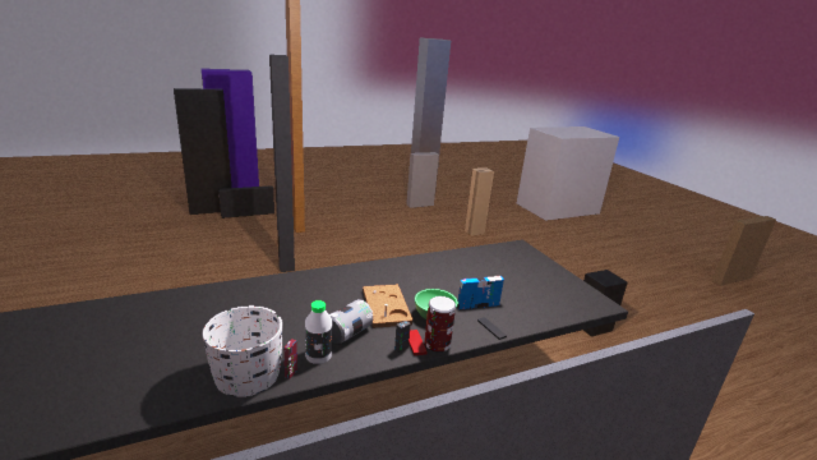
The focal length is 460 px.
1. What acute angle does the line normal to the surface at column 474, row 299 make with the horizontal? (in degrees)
0
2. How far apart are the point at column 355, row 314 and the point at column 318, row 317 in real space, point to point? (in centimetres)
13
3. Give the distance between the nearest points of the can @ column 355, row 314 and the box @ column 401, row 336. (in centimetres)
9
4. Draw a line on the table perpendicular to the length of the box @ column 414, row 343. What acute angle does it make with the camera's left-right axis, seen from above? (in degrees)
17
